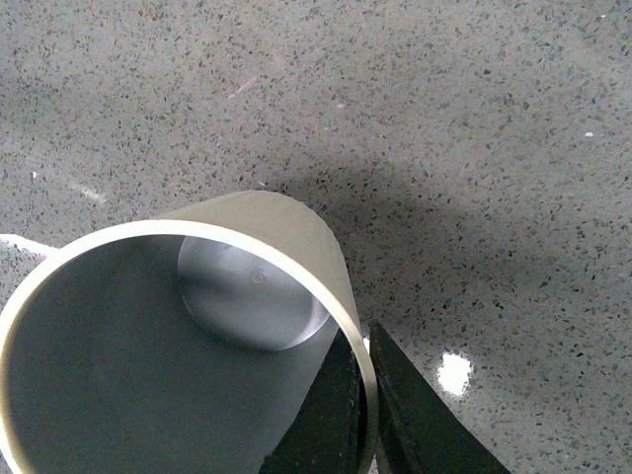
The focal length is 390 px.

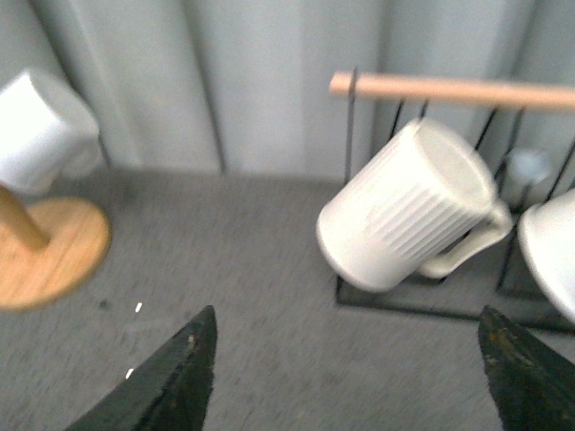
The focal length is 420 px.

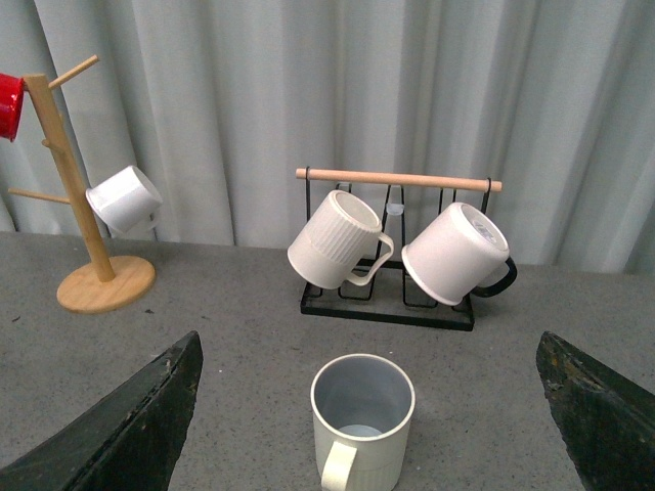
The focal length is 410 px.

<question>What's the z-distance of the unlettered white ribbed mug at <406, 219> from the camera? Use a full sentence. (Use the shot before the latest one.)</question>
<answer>The unlettered white ribbed mug at <406, 219> lies at roughly 24.9 centimeters from the camera.</answer>
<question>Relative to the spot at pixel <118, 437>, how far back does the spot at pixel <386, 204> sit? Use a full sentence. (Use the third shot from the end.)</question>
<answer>The front-to-back separation from the spot at pixel <118, 437> back to the spot at pixel <386, 204> is 8.9 centimeters.</answer>
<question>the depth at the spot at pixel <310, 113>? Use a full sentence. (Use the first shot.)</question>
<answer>The range from the camera to the spot at pixel <310, 113> is 20.0 centimeters.</answer>
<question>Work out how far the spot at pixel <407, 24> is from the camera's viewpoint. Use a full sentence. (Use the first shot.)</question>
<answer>The depth of the spot at pixel <407, 24> is 19.1 centimeters.</answer>
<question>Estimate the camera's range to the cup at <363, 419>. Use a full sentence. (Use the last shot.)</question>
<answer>The cup at <363, 419> appears at a camera distance of 39.7 centimeters.</answer>
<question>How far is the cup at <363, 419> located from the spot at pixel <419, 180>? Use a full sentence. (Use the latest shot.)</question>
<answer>The distance of the cup at <363, 419> from the spot at pixel <419, 180> is about 27.7 centimeters.</answer>
